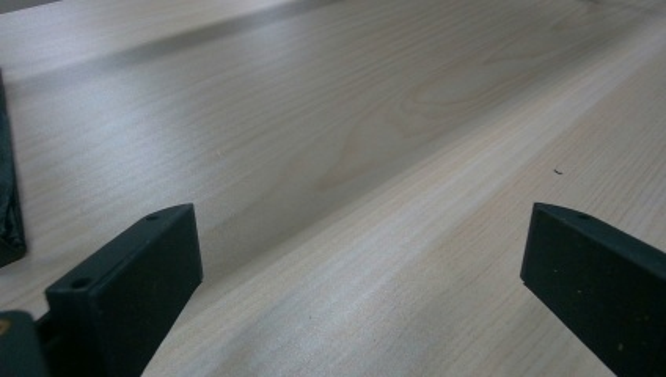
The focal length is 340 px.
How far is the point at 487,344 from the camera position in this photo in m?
0.115

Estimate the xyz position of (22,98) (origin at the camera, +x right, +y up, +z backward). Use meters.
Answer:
(-0.199, 0.058, -0.217)

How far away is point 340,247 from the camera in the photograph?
0.141 metres

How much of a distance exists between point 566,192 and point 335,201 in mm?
111

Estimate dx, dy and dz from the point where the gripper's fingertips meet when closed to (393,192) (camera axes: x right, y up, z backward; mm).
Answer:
(19, 6, -49)

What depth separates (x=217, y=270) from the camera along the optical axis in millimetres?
134

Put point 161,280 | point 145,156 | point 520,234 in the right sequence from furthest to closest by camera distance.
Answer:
point 145,156
point 520,234
point 161,280

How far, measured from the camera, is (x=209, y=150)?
0.183m

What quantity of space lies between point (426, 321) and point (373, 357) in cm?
2.3

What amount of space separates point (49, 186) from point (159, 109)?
0.237 feet

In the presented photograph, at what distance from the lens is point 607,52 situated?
0.835ft

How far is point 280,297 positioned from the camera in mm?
126

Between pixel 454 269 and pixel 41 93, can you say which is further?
pixel 41 93

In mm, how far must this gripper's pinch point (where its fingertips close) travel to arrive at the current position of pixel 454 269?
50

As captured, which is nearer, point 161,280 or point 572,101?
point 161,280

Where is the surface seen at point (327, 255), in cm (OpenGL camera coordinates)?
(-0.2, -2.7, -13.9)

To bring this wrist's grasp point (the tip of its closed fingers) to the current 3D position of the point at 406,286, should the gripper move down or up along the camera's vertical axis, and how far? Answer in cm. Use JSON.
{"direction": "down", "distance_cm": 3.0}

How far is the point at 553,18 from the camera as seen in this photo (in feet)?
0.965

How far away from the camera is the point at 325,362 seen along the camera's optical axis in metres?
0.111

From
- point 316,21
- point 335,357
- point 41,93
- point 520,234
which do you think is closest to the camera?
point 335,357

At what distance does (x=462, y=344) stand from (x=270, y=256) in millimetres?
77

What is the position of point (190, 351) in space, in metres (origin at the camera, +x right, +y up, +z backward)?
(-0.048, -0.054, -0.114)

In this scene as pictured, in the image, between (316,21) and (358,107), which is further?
(316,21)

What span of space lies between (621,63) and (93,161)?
348 millimetres

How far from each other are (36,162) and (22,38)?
170mm

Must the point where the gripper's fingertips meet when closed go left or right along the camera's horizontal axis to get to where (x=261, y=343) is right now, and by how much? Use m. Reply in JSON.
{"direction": "left", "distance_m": 0.034}

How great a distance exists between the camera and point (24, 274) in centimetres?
13.3
